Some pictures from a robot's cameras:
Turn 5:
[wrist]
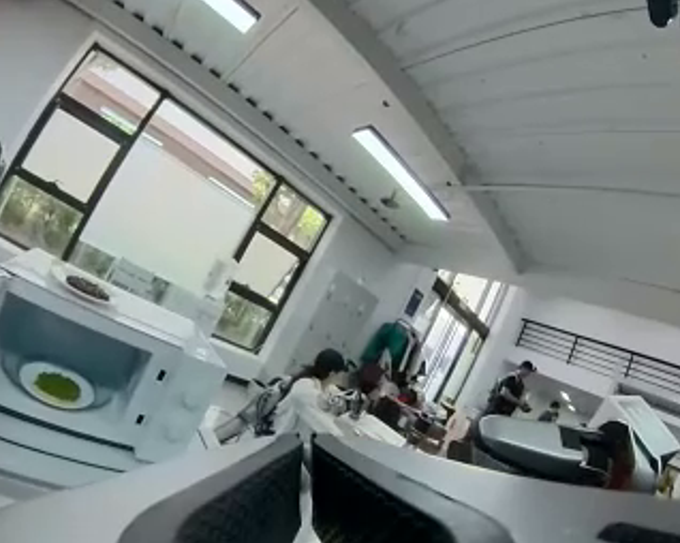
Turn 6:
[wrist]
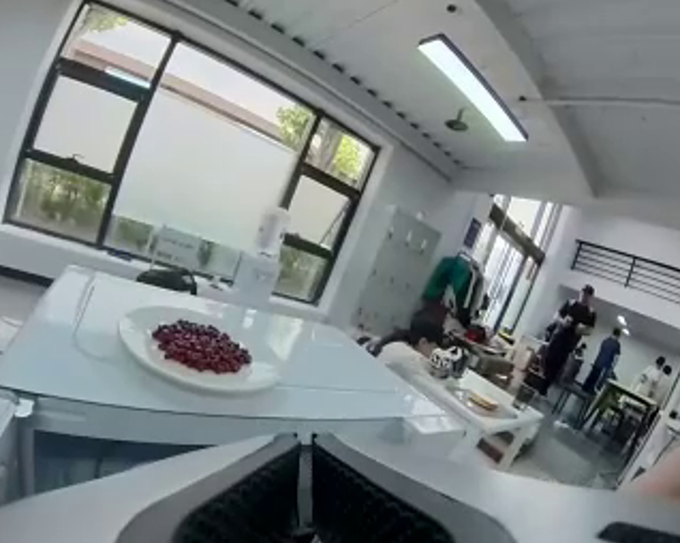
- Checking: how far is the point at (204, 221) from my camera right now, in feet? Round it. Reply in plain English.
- The distance from the camera to the point at (204, 221) comes out to 10 feet.
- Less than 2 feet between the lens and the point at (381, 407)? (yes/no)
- Yes
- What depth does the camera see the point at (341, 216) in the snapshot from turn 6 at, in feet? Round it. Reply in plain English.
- Measured from the camera, the point at (341, 216) in the snapshot from turn 6 is 13 feet away.
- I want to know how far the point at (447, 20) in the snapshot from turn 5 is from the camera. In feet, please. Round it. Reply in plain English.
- The distance from the camera to the point at (447, 20) in the snapshot from turn 5 comes out to 5 feet.
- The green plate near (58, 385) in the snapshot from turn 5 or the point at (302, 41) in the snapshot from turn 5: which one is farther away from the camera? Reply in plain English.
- From the camera's viewpoint, the farther of the green plate near (58, 385) in the snapshot from turn 5 and the point at (302, 41) in the snapshot from turn 5 is the point at (302, 41) in the snapshot from turn 5.
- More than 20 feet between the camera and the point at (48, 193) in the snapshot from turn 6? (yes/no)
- No
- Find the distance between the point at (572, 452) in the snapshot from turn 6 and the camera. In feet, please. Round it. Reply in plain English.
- The camera sees the point at (572, 452) in the snapshot from turn 6 at a depth of 9 feet.
